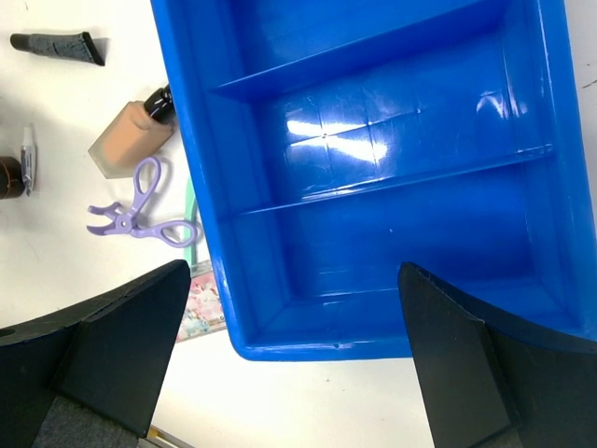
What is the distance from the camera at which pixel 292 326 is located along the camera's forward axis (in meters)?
0.25

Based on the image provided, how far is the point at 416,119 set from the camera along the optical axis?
0.25m

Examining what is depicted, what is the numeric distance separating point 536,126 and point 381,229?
120 mm

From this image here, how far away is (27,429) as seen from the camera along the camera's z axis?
6.8cm

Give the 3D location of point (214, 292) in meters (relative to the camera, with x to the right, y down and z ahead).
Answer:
(-0.079, 0.061, 0.312)

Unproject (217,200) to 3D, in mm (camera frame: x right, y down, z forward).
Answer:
(-55, -13, 225)

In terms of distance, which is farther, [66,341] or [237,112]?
[237,112]

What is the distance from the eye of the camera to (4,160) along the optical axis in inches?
14.81

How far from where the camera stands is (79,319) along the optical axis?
8.4 centimetres

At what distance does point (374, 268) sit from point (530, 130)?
0.448 feet

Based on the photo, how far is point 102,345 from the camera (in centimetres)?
8.7

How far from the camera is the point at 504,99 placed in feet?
0.75

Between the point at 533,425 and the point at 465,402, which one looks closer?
the point at 533,425

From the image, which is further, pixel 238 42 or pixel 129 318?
pixel 238 42

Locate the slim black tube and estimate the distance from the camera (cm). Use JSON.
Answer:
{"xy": [56, 45], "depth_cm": 32.2}

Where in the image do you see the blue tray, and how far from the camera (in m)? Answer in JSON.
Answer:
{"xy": [373, 131], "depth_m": 0.260}

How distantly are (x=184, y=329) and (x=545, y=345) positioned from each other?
1.047 ft

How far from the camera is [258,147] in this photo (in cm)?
28.7
